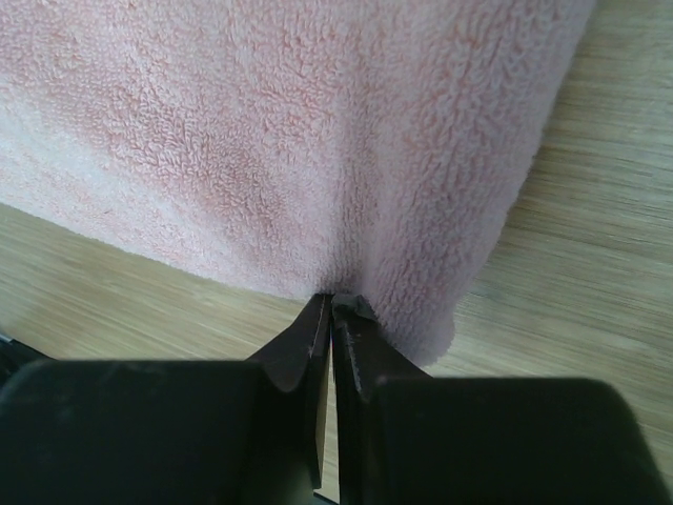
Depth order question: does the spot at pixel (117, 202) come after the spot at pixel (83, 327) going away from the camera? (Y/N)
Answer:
N.
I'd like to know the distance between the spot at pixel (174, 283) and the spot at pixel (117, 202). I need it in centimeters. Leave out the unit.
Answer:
8.2
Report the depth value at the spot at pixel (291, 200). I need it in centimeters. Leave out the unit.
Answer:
10.9
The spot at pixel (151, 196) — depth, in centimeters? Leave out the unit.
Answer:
12.4
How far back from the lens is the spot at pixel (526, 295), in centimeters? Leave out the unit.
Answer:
12.3
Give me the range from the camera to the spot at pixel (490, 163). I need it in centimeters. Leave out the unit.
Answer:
8.9
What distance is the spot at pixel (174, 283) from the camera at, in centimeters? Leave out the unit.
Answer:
21.0
